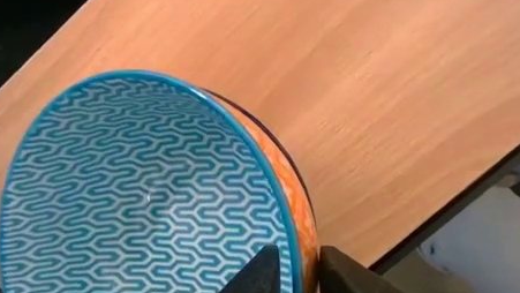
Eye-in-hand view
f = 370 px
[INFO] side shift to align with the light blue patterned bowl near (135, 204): Left by 0.06 m
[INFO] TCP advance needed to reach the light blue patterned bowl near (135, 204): 0.04 m
